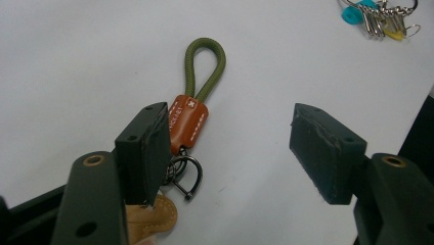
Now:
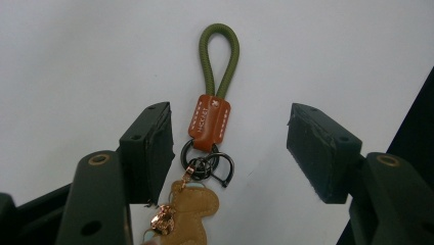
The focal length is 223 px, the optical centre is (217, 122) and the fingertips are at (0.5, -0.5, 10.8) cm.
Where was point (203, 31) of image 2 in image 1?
[190, 43]
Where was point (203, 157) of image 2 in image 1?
[169, 160]
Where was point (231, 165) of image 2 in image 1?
[199, 173]
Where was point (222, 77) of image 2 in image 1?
[204, 83]
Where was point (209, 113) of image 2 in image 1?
[184, 113]
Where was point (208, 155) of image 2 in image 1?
[174, 158]
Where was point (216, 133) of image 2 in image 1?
[188, 135]
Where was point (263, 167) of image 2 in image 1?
[237, 184]
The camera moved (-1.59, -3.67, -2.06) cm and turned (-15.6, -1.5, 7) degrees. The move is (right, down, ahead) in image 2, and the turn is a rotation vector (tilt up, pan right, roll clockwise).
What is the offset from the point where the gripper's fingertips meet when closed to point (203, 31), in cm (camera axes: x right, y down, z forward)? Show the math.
Same point in image 1: (190, 43)
Lens distortion: small
With the camera's turn undone = (190, 43) rotated by (15.6, 1.5, -7) degrees = (177, -30)
Shift in y = -30 − 31 = -61 px
Pixels from centre = -30 − 122 = -152 px
Depth = (focal length × move down − pixels from centre × move ahead) / shift = (223 × (-3.67) − (-152) × (-2.06)) / (-61) = (-818.41 − 313.12) / (-61) = -1131.53 / (-61) = 18.5 cm
Right of the camera ≈ -1.2 cm
Down from the camera ≈ -7.7 cm
Offset = (right, down, depth) − fingertips = (-1.2, -7.7, 18.5) − (0.5, -0.5, 10.8) = (-1.7, -7.2, 7.7) cm
Between the fingers? no
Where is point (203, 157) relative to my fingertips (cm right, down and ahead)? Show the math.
Same point in image 1: (169, 160)
Lens distortion: small
With the camera's turn undone = (169, 160) rotated by (15.6, 1.5, -7) degrees = (177, 104)
Shift in y = 104 − 157 = -53 px
Pixels from centre = 104 − 122 = -18 px
Depth = (focal length × move down − pixels from centre × move ahead) / shift = (223 × (-3.67) − (-18) × (-2.06)) / (-53) = (-818.41 − 37.08) / (-53) = -855.49 / (-53) = 16.1 cm
Right of the camera = (x − centre x) × depth / focal length = (203 − 217) × 16.1 / 223 = -1.0 cm
Down from the camera = (y − centre y) × depth / focal length = (157 − 122) × 16.1 / 223 = 2.5 cm
Offset = (right, down, depth) − fingertips = (-1.0, 2.5, 16.1) − (0.5, -0.5, 10.8) = (-1.5, 3.0, 5.3) cm
Between the fingers? no
